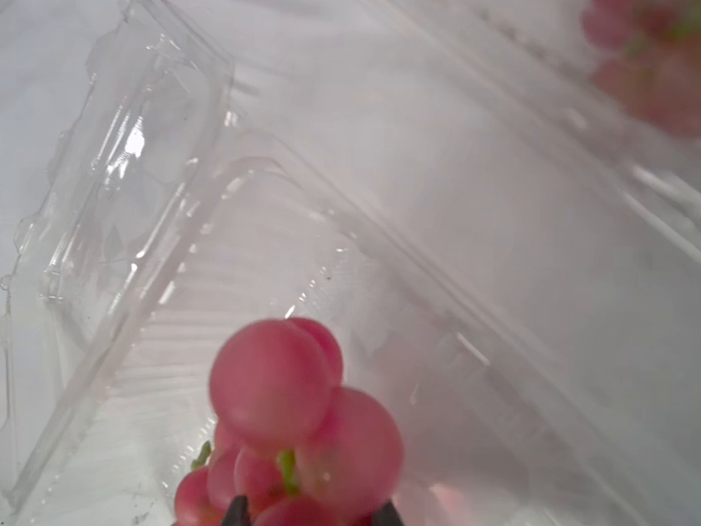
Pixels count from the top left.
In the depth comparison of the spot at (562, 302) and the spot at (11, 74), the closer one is the spot at (562, 302).
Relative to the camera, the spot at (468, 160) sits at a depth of 5.0 in.
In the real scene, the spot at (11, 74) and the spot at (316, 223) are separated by 9.5 in, point to point.
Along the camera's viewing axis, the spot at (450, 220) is 5.0 in out.
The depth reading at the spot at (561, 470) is 4.4 in.
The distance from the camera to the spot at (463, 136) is 5.0 in.
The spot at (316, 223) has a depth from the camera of 5.7 in.
